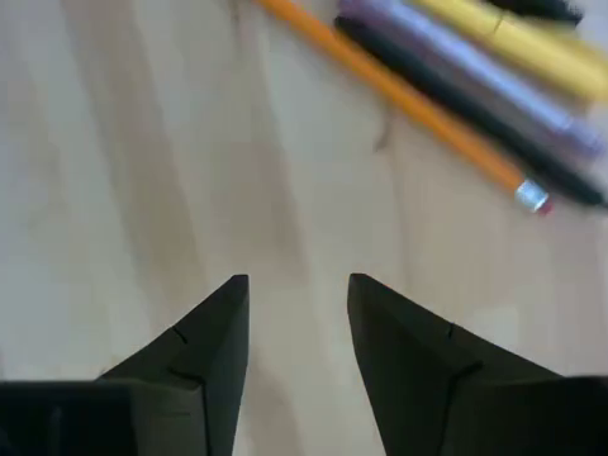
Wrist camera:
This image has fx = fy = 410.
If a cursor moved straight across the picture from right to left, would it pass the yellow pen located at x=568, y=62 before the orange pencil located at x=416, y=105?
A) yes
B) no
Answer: A
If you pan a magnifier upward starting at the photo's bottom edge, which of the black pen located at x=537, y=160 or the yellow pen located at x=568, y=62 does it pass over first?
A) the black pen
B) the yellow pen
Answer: A
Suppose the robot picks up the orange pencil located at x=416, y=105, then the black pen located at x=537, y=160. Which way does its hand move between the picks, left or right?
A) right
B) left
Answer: A
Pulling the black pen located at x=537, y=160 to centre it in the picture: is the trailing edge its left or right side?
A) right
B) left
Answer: A
